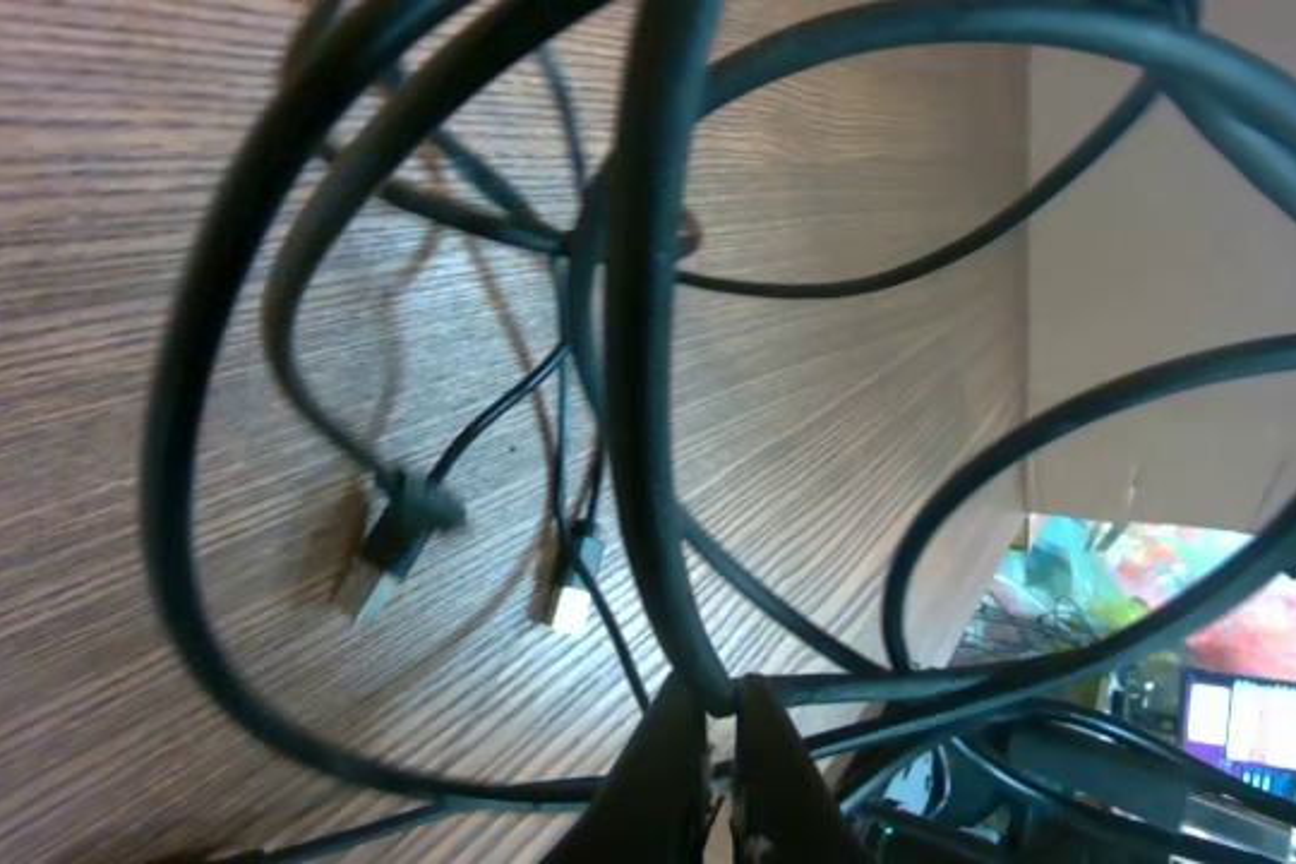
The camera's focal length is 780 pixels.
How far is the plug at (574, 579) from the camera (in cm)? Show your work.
Physical size ≈ 3.6 cm
Edge pixels: (561, 633), (590, 521)
Size in pixels = √((590 - 561)² + (633 - 521)²) = 116 px
Depth = focal length × physical size / size in pixels = 780 × 3.6 / 116 = 24.2 cm
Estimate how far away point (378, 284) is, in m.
0.183
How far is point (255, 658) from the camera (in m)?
0.164
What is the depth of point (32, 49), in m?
0.127
